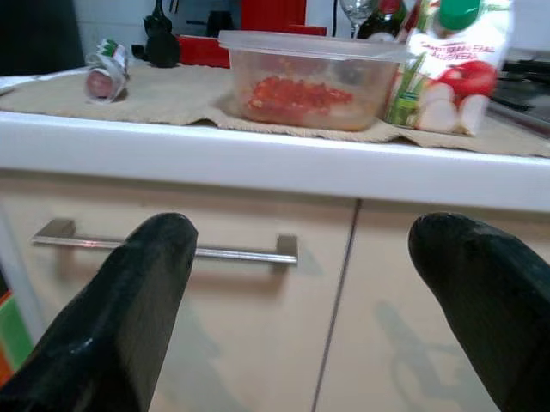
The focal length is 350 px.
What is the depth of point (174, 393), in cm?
40.1
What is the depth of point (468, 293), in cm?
7.9
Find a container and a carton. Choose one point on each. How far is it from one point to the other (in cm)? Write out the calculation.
Container: pixel (310, 77), depth ≈ 24.0 cm
Carton: pixel (447, 73), depth ≈ 25.3 cm
Gap across the image ≈ 10.2 cm
Depth gap = 25.3 - 24.0 = 1.3 cm
Straight-line distance = √(gap across the image² + depth gap²) = √(10.2² + 1.3²) = 10.3 cm
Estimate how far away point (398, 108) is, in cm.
26.9
